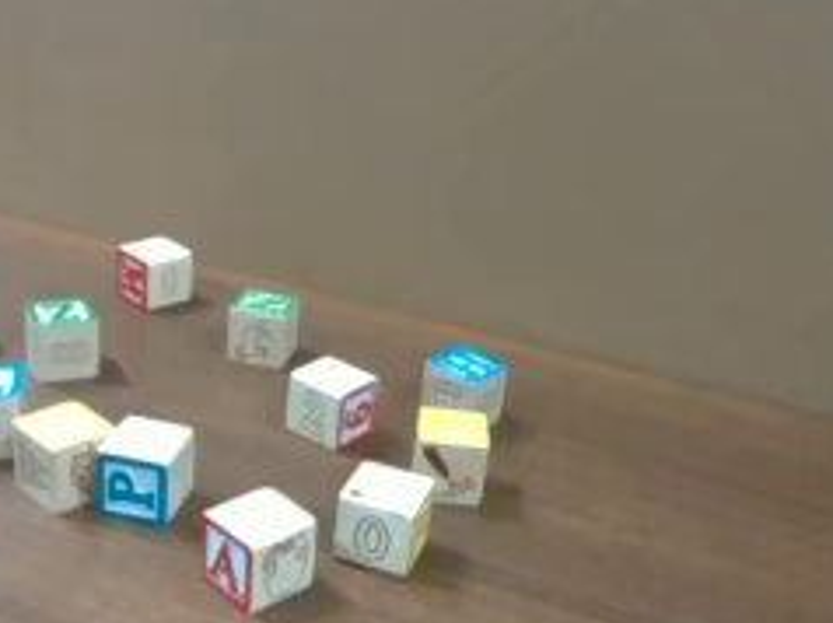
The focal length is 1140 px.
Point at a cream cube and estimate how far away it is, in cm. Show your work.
Pixel: (379, 533)
Edges: (370, 565), (395, 470)
Span in the image = sqrt((395 - 370)**2 + (565 - 470)**2) = 98 px
Real span ~ 3.7 cm
Distance = focal length * real span / span in the image = 1140 * 3.7 / 98 = 43.0 cm
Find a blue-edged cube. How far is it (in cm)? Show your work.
Pixel: (145, 456)
Edges: (147, 418), (147, 523)
Span in the image = 523 - 418 = 105 px
Real span ~ 4.1 cm
Distance = focal length * real span / span in the image = 1140 * 4.1 / 105 = 44.5 cm
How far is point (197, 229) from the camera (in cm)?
70.3
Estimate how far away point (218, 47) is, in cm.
65.4
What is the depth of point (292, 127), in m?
0.657
